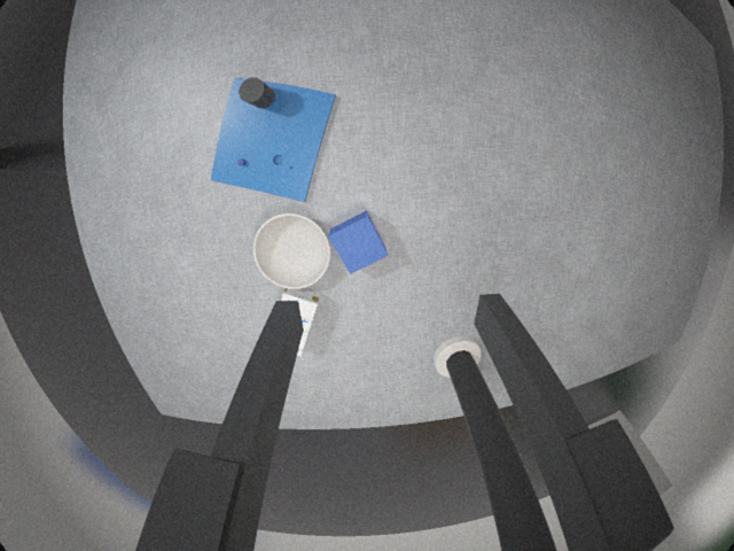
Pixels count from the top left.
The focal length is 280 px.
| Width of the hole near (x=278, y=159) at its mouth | 1.5 cm |
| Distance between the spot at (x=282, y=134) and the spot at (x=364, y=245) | 18.7 cm |
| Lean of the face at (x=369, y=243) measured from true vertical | 90 deg |
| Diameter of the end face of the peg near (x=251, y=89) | 3.3 cm |
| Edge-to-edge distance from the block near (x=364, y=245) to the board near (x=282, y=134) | 5.3 cm |
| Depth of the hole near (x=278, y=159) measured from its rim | 0.7 cm |
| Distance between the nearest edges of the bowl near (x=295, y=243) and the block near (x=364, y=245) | 0.5 cm |
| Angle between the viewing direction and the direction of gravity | 24 deg |
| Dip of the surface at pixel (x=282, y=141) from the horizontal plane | 0 deg |
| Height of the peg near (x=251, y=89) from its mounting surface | 5.0 cm |
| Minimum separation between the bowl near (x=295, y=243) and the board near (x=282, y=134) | 2.0 cm |
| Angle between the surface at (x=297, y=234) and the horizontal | 1 deg |
